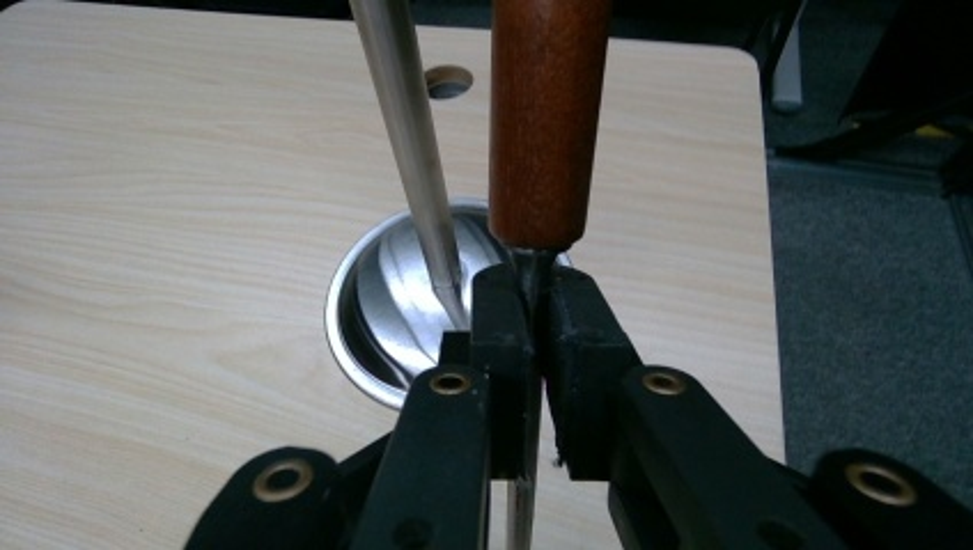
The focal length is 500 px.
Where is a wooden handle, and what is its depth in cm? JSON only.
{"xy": [549, 30], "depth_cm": 7.2}
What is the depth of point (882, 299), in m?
0.963
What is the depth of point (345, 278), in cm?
30.7
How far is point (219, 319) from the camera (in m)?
0.301
